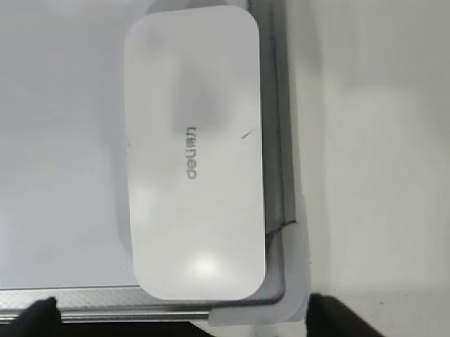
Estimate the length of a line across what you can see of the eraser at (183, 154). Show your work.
Real span ≈ 6.0 cm
Opposite edges: (125, 156), (261, 152)
Span in the image = √((261 - 125)² + (156 - 152)²) = 136 px
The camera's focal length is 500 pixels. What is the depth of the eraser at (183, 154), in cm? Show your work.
Depth = focal length × real span / span in the image = 500 × 6.0 / 136 = 22.1 cm
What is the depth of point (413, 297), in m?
0.240
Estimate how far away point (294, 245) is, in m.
0.239
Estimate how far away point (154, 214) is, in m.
0.223
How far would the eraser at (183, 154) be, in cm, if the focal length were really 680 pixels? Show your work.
Depth = focal length × real span / span in the image = 680 × 6.0 / 136 = 30.0 cm
